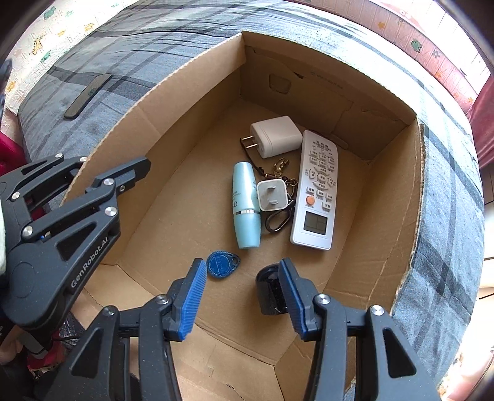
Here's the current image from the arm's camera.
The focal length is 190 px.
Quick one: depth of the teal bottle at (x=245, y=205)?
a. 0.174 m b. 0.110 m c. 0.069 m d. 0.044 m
a

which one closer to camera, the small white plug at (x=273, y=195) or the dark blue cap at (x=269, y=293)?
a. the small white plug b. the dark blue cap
b

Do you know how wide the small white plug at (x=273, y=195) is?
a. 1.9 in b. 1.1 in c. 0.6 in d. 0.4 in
b

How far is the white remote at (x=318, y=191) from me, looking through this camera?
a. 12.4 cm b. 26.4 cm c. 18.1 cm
c

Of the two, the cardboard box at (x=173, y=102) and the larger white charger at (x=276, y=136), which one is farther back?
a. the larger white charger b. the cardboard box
a

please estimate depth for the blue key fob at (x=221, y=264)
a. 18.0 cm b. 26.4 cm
a

